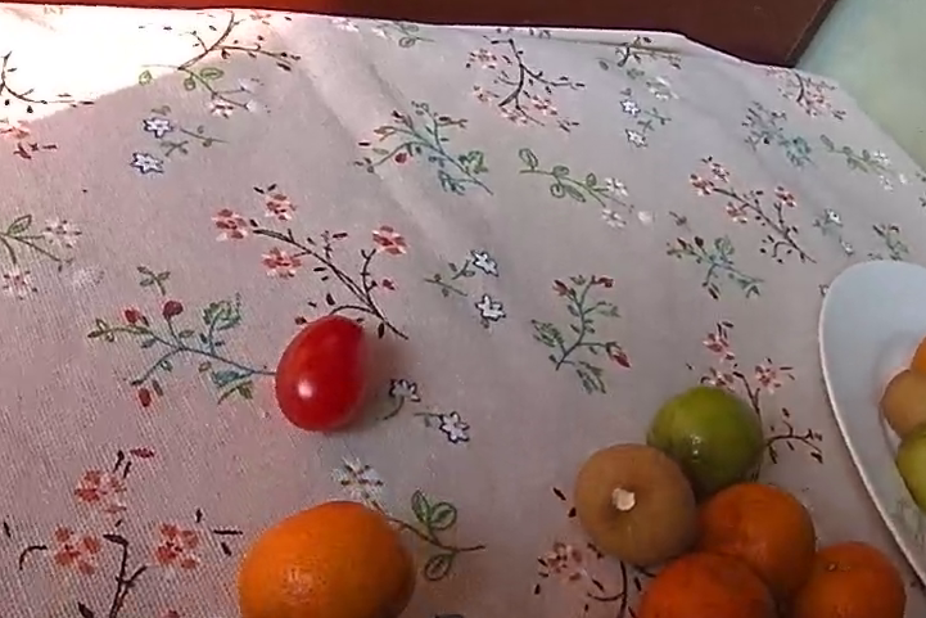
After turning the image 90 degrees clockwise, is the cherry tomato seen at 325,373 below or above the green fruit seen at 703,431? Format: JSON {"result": "above"}
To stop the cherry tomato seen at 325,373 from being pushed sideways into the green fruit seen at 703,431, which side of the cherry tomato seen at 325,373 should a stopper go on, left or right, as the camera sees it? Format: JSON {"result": "right"}
